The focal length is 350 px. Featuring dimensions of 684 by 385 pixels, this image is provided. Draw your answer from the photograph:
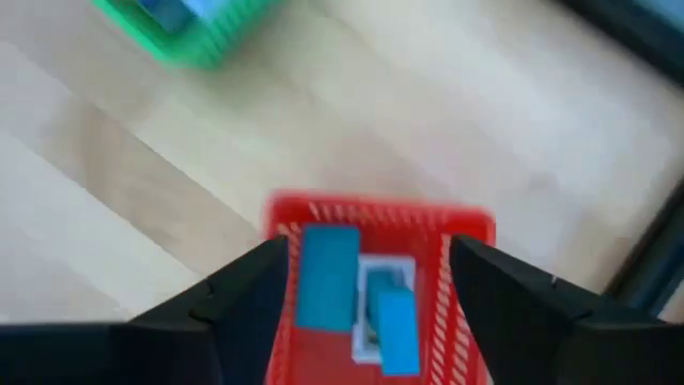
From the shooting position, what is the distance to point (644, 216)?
22.7 cm

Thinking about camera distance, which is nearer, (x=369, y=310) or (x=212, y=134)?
(x=369, y=310)

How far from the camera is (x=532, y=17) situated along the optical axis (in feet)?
0.759

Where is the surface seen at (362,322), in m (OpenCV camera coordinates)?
(0.013, 0.078, 0.208)

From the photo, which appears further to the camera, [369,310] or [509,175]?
[509,175]

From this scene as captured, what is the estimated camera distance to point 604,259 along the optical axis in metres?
0.226

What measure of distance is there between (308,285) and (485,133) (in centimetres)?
15.0

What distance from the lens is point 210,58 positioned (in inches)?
8.31

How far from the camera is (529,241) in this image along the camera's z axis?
0.226 meters

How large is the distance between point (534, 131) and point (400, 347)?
0.168 m

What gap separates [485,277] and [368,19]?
0.201m

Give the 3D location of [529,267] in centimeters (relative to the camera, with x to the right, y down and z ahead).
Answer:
(4.4, 1.8, 8.0)

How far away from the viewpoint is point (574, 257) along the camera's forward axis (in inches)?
8.90

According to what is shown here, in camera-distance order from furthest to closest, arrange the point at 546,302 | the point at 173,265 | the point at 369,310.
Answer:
the point at 173,265 > the point at 369,310 > the point at 546,302

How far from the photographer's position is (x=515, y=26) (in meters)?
0.231

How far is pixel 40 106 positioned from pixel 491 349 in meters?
0.292

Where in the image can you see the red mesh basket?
(469,227)

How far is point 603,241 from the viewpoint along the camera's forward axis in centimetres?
22.7
